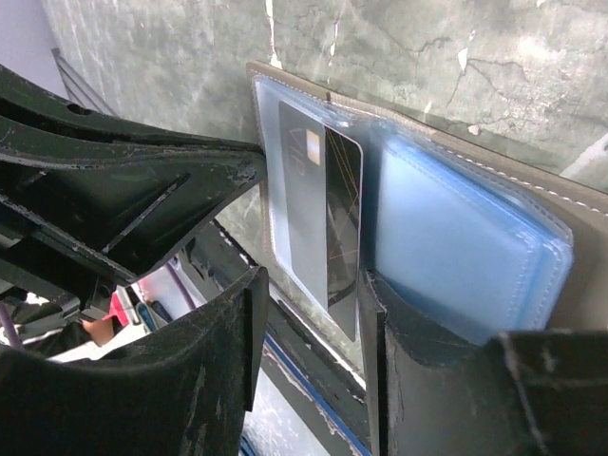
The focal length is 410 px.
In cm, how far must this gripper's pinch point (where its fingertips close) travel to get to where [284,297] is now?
11.2

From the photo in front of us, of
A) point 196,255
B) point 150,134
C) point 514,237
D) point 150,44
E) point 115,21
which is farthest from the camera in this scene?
point 196,255

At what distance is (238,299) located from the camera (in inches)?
4.39

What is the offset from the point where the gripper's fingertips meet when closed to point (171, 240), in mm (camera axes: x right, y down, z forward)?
(-65, -12, 47)

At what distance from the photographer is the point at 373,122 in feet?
0.417

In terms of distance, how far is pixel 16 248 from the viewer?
0.168m

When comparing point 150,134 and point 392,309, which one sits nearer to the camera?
point 392,309

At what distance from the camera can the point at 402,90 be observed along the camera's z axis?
0.385 feet

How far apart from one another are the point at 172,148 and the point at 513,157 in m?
0.132

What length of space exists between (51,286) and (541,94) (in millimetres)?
185

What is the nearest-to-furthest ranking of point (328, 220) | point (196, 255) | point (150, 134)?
point (328, 220), point (150, 134), point (196, 255)

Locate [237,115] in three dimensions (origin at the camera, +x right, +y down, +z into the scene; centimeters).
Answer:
(-3.3, -5.6, 20.9)

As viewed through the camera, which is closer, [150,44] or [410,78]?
[410,78]

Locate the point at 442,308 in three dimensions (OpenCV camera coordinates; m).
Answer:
(0.039, 0.022, 0.113)

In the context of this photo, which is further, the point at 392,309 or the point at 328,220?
the point at 328,220

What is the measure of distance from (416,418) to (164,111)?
291mm

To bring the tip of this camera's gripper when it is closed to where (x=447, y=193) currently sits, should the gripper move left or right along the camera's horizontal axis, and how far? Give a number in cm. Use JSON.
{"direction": "right", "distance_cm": 3.1}

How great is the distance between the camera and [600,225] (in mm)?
87

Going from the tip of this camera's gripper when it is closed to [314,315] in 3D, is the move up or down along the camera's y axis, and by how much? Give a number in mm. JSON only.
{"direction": "down", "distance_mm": 31}

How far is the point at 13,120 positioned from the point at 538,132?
18.1cm

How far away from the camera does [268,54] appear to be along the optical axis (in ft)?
0.543

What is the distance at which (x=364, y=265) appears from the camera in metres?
0.145

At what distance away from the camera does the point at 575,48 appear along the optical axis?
7.8 centimetres

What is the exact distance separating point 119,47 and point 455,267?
0.329m

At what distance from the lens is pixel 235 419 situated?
0.096 meters

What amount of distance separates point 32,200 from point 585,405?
0.182m

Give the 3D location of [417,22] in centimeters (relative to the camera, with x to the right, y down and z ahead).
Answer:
(3.0, -5.3, 10.5)
